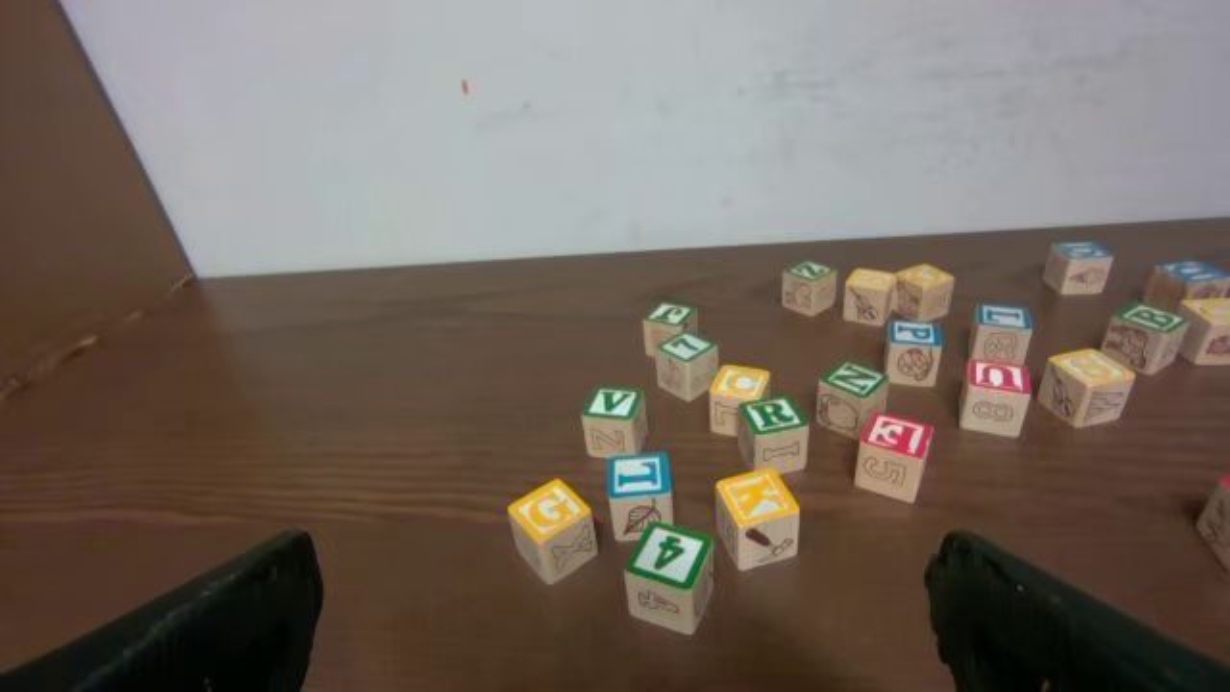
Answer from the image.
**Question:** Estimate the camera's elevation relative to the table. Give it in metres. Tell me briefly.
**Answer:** The lens's height over the table is 0.244 metres.

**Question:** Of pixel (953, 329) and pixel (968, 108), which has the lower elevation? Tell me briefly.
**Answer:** The one that's lower is pixel (953, 329).

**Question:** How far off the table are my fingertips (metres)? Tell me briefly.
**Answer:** To bring its tips level with the table, the hand must descend 0.166 metres.

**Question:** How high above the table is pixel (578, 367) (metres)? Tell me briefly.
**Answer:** Relative to the table, the height of pixel (578, 367) is 0.000 metres.

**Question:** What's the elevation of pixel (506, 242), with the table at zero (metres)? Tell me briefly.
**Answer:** Pixel (506, 242) is 0.016 metres above the table.

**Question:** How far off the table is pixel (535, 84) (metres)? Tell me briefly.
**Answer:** Measured up from the table, pixel (535, 84) is at 0.162 metres.

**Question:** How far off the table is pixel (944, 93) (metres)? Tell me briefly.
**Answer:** Measured up from the table, pixel (944, 93) is at 0.126 metres.

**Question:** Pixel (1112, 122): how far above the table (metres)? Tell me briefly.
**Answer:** Measured up from the table, pixel (1112, 122) is at 0.091 metres.

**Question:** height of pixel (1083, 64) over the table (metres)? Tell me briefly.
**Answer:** Relative to the table, the height of pixel (1083, 64) is 0.139 metres.

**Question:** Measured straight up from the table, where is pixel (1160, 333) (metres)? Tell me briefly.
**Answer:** Measured up from the table, pixel (1160, 333) is at 0.029 metres.

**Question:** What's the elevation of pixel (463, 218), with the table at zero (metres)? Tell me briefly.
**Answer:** Measured up from the table, pixel (463, 218) is at 0.044 metres.

